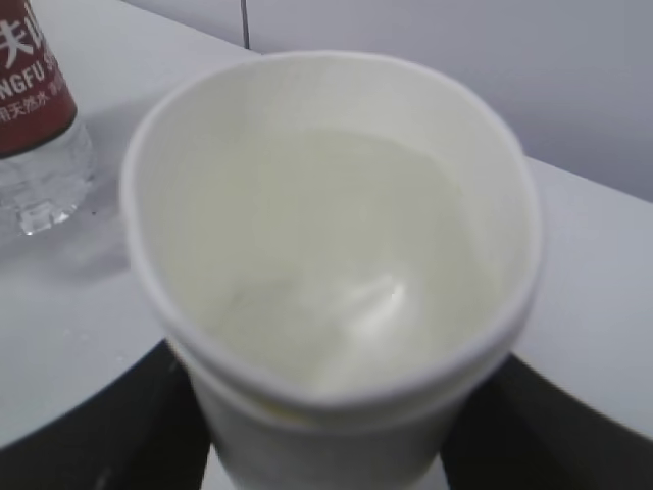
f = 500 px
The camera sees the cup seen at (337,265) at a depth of 138 millimeters.
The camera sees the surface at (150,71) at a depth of 407 millimeters.
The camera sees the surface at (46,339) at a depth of 209 millimeters.
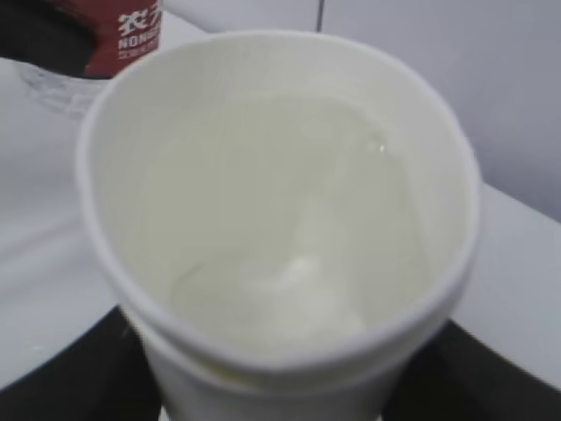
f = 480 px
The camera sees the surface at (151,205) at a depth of 109 millimeters.
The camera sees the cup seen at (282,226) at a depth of 138 millimeters.
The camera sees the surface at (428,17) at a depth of 373 millimeters.
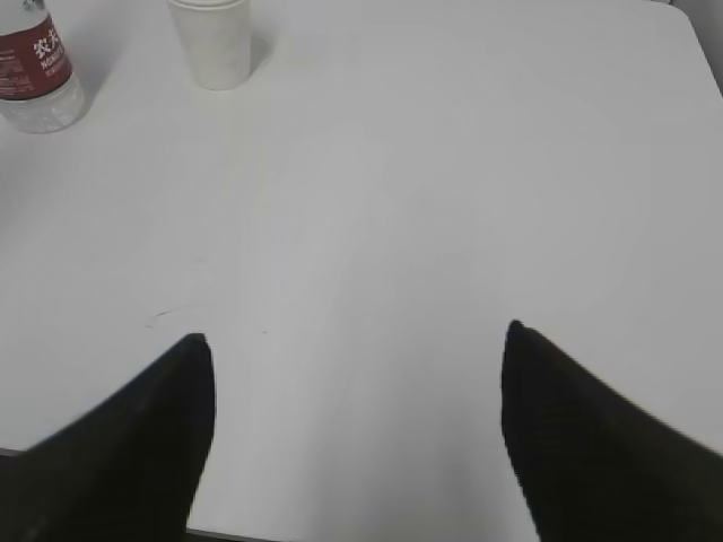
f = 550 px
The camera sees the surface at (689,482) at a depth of 66 millimeters.
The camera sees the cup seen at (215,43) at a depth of 460 millimeters.
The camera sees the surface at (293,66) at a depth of 536 millimeters.
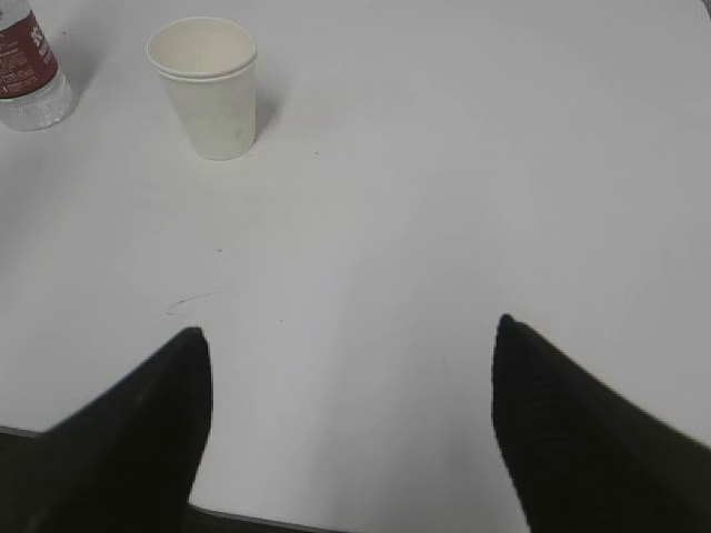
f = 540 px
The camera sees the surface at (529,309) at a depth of 378 millimeters.
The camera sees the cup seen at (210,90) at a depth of 377 millimeters.
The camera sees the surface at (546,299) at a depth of 383 millimeters.
